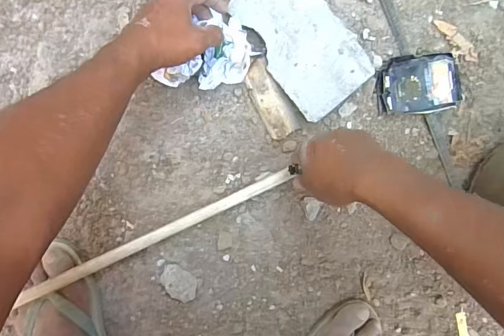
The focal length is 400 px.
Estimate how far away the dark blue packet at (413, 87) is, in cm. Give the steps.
Edge pixels: (375, 84), (461, 84)
Actual size ≈ 12.0 cm
Apparent size = 461 - 375 = 86 px
Distance = focal length · actual size / apparent size = 400 · 12.0 / 86 = 55.8 cm
